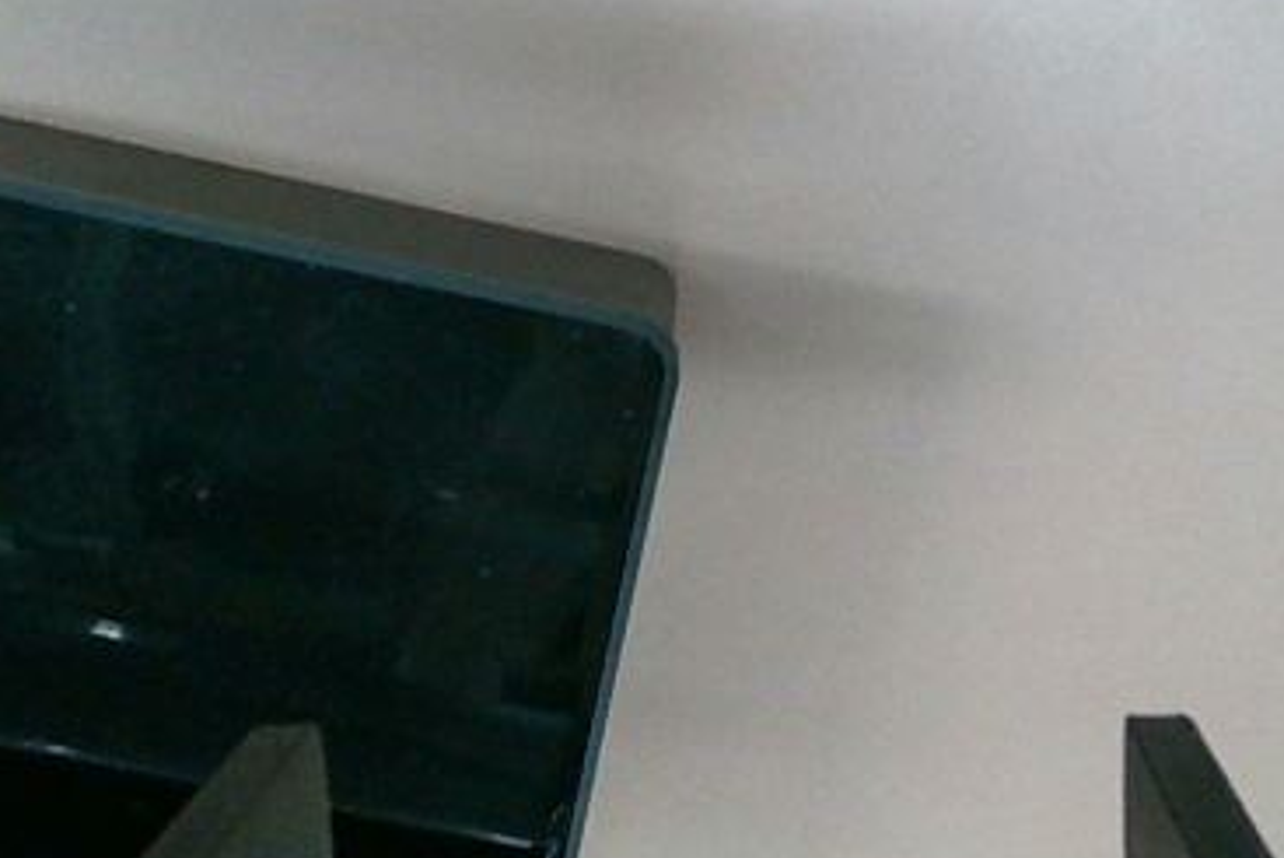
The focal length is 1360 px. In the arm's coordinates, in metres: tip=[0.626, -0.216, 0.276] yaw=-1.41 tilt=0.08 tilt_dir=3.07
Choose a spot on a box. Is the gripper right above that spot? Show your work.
Box: at (103, 453)
Where the gripper would land: (791, 262)
Error right in the picture ≈ -0.224 m
Error up in the picture ≈ -0.058 m
Picture right, in the arm's axes = (cos(yaw), sin(yaw)) = (cos(-1.41), sin(-1.41)) = (0.160, -0.987)
Picture up, in the arm's axes = (-sin(yaw), cos(yaw)) = (0.987, 0.160)
Move = error right × picture right + error up × picture up = -0.224 × (0.160, -0.987) + (-0.058) × (0.987, 0.160) = (-0.093, 0.212) m
Goal = tip + move = (0.626, -0.216) + (-0.093, 0.212) = (0.533, -0.004) m
Distance to move = √((-0.093)² + 0.212²) = 0.232 m
Lined up (within 0.02 m)? 0.232 ≥ 0.02, so no
